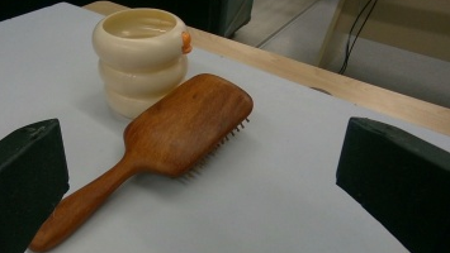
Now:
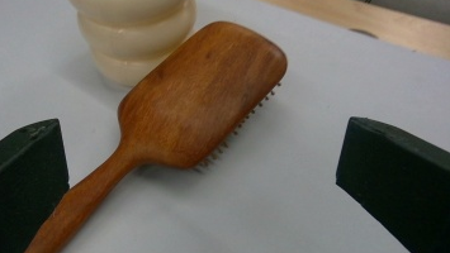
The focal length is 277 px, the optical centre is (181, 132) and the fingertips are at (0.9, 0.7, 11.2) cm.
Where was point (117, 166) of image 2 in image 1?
[121, 171]
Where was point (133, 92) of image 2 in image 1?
[137, 120]
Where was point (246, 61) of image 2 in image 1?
[222, 101]
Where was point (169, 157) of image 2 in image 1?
[161, 166]
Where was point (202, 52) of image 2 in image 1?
[190, 93]
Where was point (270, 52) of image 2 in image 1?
[240, 96]
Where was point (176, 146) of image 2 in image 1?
[167, 158]
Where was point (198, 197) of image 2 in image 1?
[182, 202]
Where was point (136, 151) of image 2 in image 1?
[136, 160]
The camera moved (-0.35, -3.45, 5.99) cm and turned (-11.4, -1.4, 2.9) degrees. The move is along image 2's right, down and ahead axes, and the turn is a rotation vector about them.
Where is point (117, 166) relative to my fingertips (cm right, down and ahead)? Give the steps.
Match in image 1: (121, 171)
Lens distortion: small
Without the rotation = (121, 171) rotated by (11.4, 1.4, -2.9) degrees = (129, 118)
Parallax in y = 118 - 166 = -48 px
Pixels from centre = 118 - 132 = -14 px
Depth = (focal length * move down - pixels from centre * move ahead) / parallax = (277 * (-3.45) - (-14) * 5.99) / (-48) = (-955.65 - (-83.86)) / (-48) = -871.79 / (-48) = 18.2 cm
Right of the camera = (x - centre x) * depth / focal length = (117 - 181) * 18.2 / 277 = -4.2 cm
Down from the camera = (y - centre y) * depth / focal length = (166 - 132) * 18.2 / 277 = 2.2 cm
From the fingertips = (right, down, depth) - fingertips = (-4.2, 2.2, 18.2) - (0.9, 0.7, 11.2) = (-5.1, 1.5, 7.0) cm
Would the fingertips close on that exact spot? no
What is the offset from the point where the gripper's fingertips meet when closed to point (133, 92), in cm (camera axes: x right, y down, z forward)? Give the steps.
Match in image 1: (137, 120)
Lens distortion: small
Without the rotation = (137, 120) rotated by (11.4, 1.4, -2.9) degrees = (141, 66)
Parallax in y = 66 - 92 = -26 px
Pixels from centre = 66 - 132 = -66 px
Depth = (focal length * move down - pixels from centre * move ahead) / parallax = (277 * (-3.45) - (-66) * 5.99) / (-26) = (-955.65 - (-395.34)) / (-26) = -560.31 / (-26) = 21.6 cm
Right of the camera = (x - centre x) * depth / focal length = (133 - 181) * 21.6 / 277 = -3.7 cm
Down from the camera = (y - centre y) * depth / focal length = (92 - 132) * 21.6 / 277 = -3.1 cm
From the fingertips = (right, down, depth) - fingertips = (-3.7, -3.1, 21.6) - (0.9, 0.7, 11.2) = (-4.6, -3.8, 10.4) cm
Would the fingertips close on that exact spot? no
